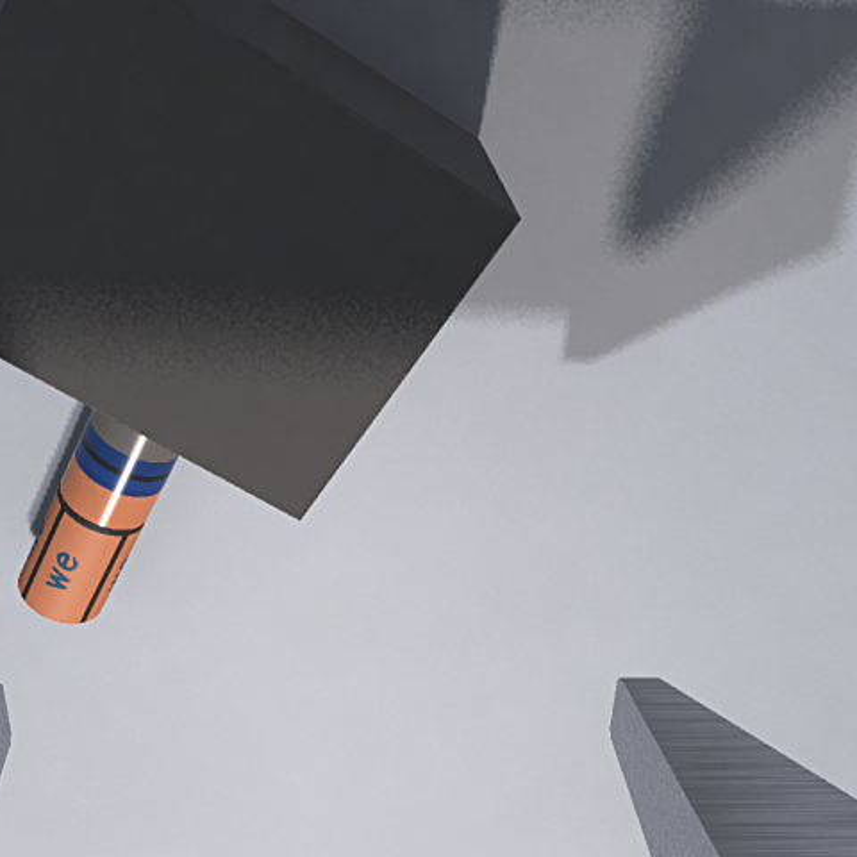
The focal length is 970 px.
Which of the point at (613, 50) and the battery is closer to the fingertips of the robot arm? battery
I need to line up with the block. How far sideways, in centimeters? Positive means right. -1.1
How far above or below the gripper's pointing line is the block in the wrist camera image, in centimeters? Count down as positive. -5.1
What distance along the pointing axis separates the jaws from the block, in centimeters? 1.0
